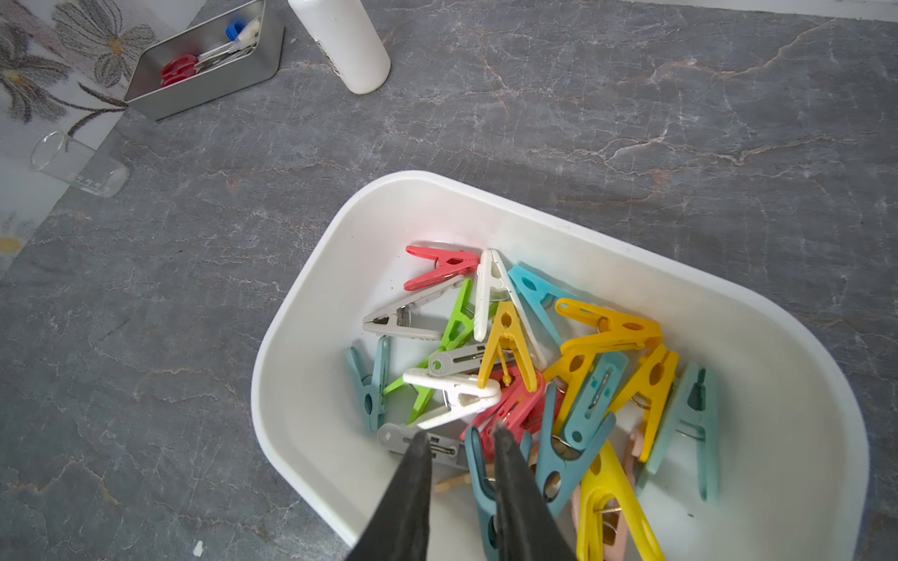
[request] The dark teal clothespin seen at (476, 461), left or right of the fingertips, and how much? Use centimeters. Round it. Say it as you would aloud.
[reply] Right: one centimetre.
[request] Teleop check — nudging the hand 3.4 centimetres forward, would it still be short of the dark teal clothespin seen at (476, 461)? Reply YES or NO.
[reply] YES.
